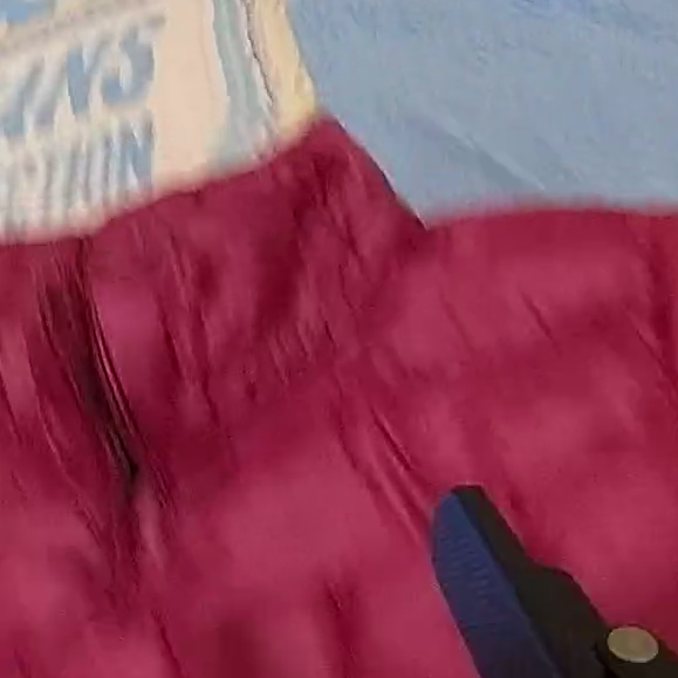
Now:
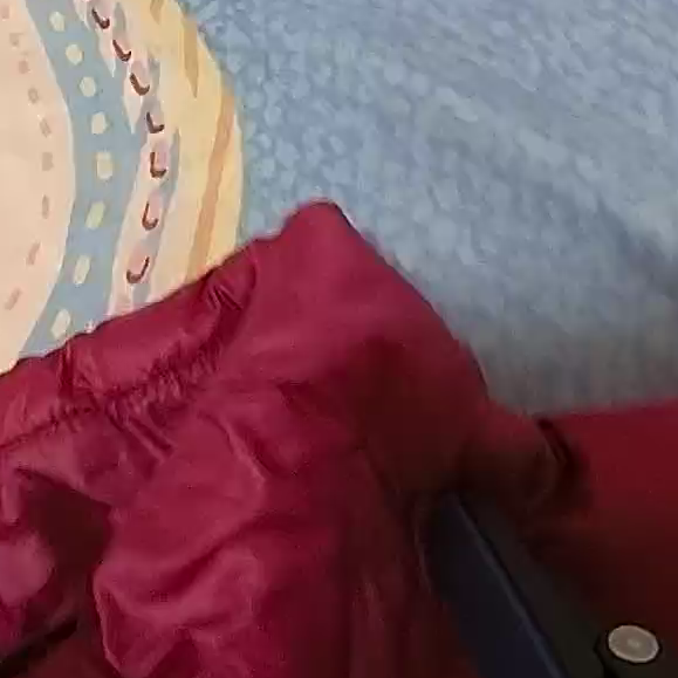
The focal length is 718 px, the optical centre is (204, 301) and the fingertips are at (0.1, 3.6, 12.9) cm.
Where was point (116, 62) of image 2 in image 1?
[260, 79]
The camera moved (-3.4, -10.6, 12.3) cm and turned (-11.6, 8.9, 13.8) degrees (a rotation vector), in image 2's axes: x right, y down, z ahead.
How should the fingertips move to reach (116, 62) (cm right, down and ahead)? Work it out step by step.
Match in image 1: (260, 79)
Lens distortion: small
Without the rotation = (260, 79) rotated by (11.6, -8.9, -13.8) degrees = (70, -88)
Parallax in y = -88 - 62 = -150 px
Pixels from centre = -88 - 301 = -389 px
Depth = (focal length * move down - pixels from centre * move ahead) / parallax = (718 * (-10.6) - (-389) * 12.3) / (-150) = (-7610.8 - (-4784.7)) / (-150) = -2826.1 / (-150) = 18.8 cm
Right of the camera: about -2.4 cm
Down from the camera: about -6.6 cm
Offset = (right, down, depth) - fingertips = (-2.4, -6.6, 18.8) - (0.1, 3.6, 12.9) = (-2.5, -10.2, 5.9) cm
Between the fingers? no
